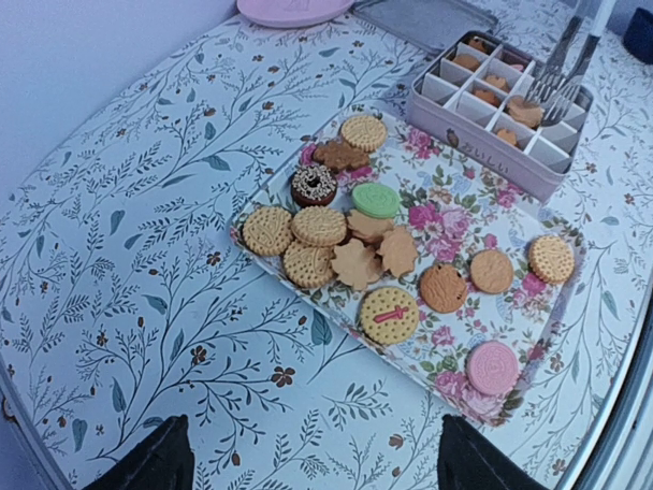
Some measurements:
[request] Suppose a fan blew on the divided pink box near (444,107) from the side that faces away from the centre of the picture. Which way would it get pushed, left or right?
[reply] left
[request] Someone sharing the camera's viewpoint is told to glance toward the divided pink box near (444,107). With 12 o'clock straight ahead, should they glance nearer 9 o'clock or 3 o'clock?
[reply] 3 o'clock
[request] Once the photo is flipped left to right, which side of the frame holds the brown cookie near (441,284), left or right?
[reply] left
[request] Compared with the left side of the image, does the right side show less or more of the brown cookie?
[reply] more
